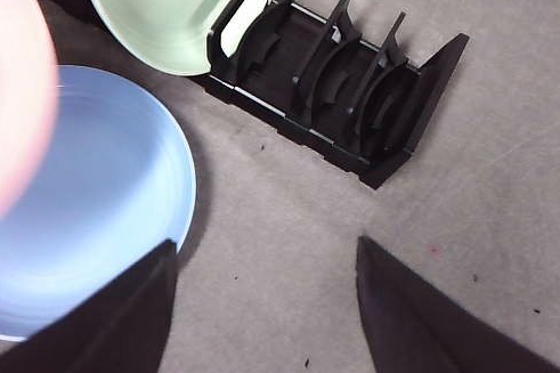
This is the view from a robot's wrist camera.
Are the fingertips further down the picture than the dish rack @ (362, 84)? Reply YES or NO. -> YES.
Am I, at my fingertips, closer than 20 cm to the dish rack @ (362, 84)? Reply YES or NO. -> NO.
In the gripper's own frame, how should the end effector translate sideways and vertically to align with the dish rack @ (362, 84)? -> Right: 7.0 cm and down: 3.2 cm.
